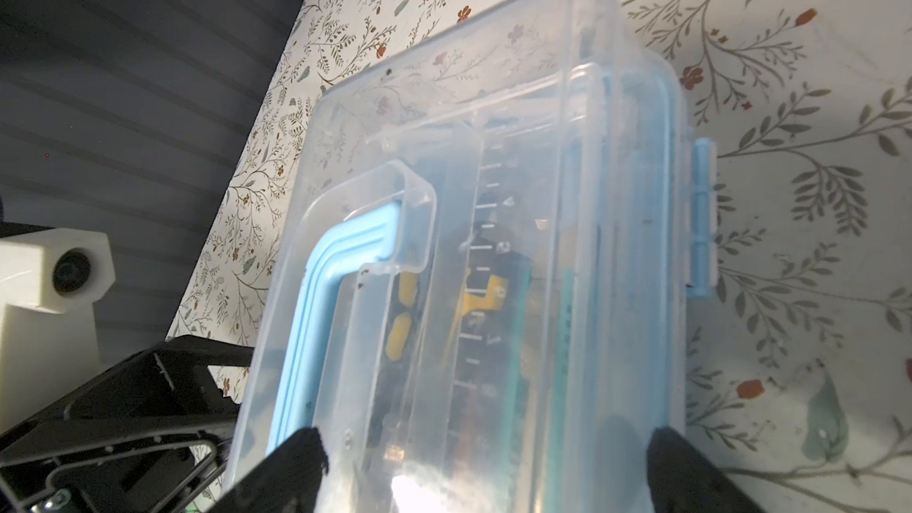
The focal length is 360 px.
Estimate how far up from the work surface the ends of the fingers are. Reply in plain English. The tips are 11 cm up.
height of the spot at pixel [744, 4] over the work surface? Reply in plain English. It's 0 cm up.
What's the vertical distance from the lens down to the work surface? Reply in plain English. The camera is at 20 cm.
